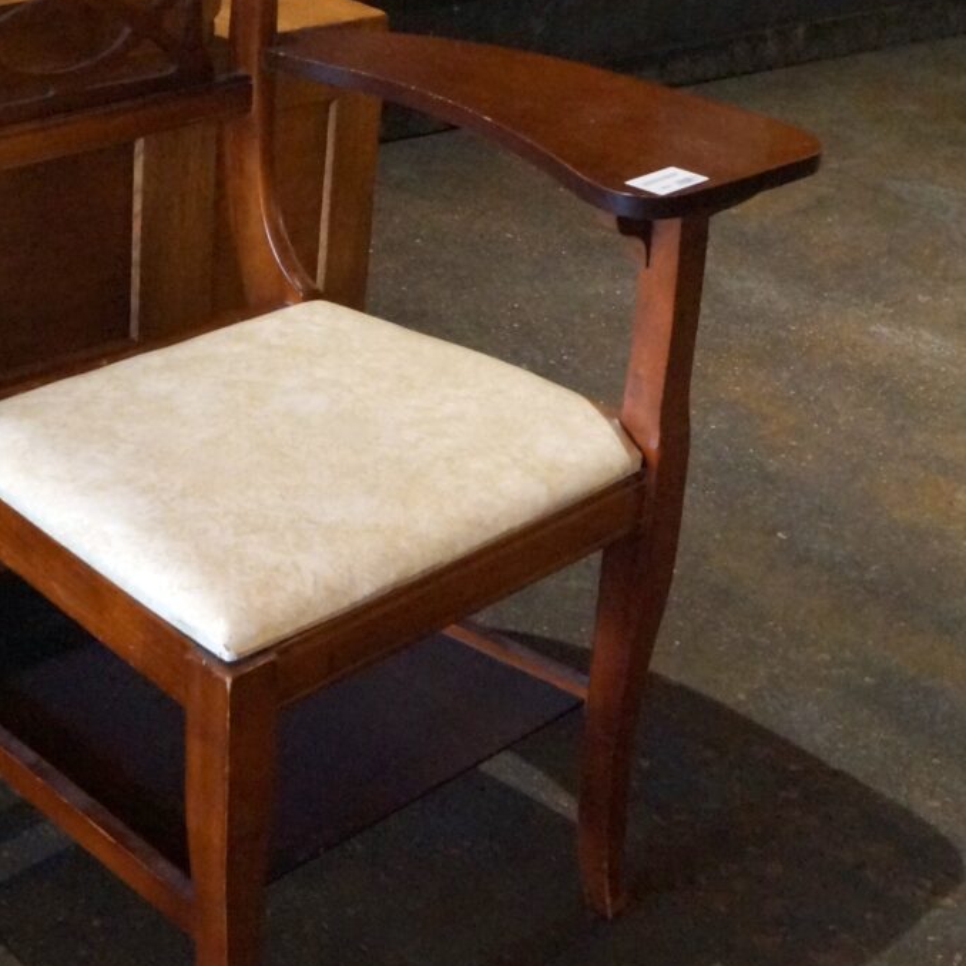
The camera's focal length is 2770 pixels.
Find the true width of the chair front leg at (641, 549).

Approx. 0.06 m

